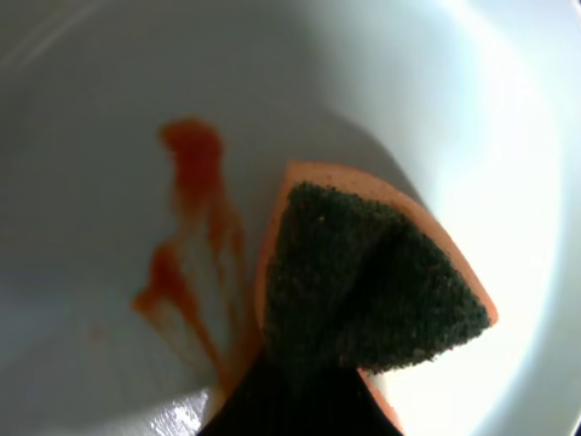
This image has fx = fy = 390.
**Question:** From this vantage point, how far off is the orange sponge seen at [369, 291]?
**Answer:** 3.3 inches, roughly.

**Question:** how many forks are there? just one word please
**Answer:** zero

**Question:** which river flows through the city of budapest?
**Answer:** the danube

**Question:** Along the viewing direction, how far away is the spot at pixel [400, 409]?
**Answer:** The camera is 4.2 inches from the spot at pixel [400, 409].

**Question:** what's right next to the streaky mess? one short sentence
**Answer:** the sponge is next to the streaky mess.

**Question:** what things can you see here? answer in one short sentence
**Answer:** there's an orange sponge with a dark green scrubby side, a white surface like a dish, and some reddish smears.

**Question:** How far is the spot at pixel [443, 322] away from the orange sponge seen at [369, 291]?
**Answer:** Estimated: 0.8 inches.

